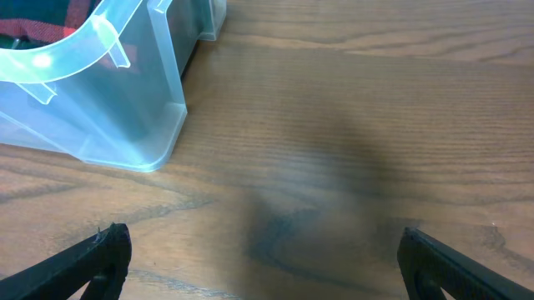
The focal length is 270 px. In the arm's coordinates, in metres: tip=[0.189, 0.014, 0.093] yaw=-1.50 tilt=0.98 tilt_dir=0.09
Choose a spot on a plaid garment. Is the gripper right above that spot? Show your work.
Plaid garment: at (39, 22)
Going straight down, the gripper lands at: (269, 280)
Error right in the picture ~ -0.164 m
Error up in the picture ~ 0.160 m
Picture right, in the arm's axes = (cos(yaw), sin(yaw)) = (cos(-1.50), sin(-1.50)) = (0.071, -0.997)
Picture up, in the arm's axes = (-sin(yaw), cos(yaw)) = (0.997, 0.071)
Move = error right * picture right + error up * picture up = -0.164 * (0.071, -0.997) + 0.160 * (0.997, 0.071) = (0.148, 0.175) m
New position = tip + move = (0.189, 0.014) + (0.148, 0.175) = (0.337, 0.189) m
Length of the move = sqrt(0.148**2 + 0.175**2) = 0.229 m
Lined up (within 0.02 m)? 0.229 >= 0.02, so no
